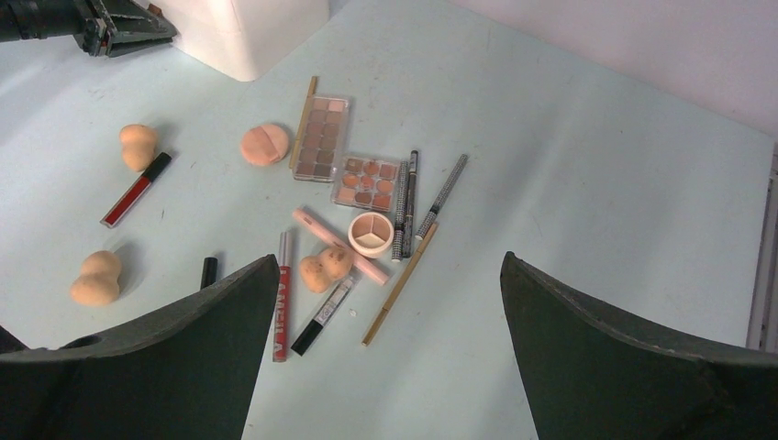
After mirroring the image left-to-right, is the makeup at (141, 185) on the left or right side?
right
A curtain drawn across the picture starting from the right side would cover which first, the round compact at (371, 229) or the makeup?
the round compact
